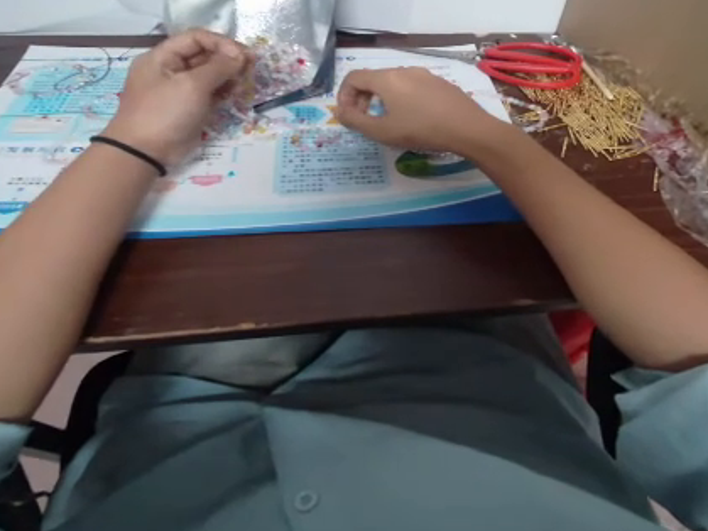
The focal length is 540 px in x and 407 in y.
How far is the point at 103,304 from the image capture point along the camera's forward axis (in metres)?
0.339

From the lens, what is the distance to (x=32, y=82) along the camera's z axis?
44.9 cm

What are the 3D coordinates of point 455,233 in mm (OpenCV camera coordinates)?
(70, -29, 375)

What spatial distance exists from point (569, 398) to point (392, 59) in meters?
0.418

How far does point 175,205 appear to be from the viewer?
0.373 metres

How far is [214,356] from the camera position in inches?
18.86

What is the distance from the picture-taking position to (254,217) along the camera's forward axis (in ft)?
1.195

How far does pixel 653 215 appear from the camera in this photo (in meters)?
0.369

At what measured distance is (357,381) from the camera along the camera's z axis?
0.446 meters

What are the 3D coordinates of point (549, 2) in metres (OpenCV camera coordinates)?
(0.201, -0.355, 0.476)

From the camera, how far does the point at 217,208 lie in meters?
0.370

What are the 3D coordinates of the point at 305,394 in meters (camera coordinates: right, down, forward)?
(-0.033, 0.118, 0.437)

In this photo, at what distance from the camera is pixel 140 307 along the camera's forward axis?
335 mm
